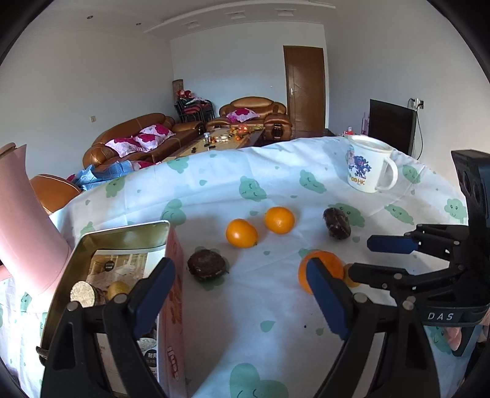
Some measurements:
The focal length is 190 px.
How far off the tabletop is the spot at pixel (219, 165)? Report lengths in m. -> 0.043
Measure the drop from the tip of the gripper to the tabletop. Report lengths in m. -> 0.069
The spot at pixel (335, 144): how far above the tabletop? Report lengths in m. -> 0.050
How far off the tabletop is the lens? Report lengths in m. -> 0.174
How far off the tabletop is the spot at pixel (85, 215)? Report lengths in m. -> 0.034
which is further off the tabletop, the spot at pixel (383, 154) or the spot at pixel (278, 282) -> spot at pixel (383, 154)
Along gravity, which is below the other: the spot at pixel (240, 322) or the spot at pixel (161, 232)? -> spot at pixel (240, 322)
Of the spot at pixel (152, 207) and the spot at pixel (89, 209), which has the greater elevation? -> spot at pixel (89, 209)
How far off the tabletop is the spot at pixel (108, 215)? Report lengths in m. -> 0.024
